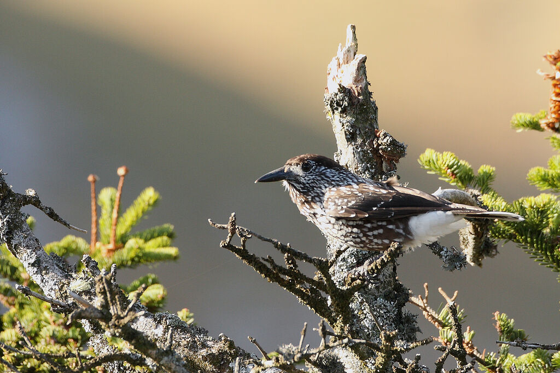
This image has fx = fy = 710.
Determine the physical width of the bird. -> 3.6 inches
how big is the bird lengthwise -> 14.2 inches
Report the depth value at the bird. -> 36.9 inches
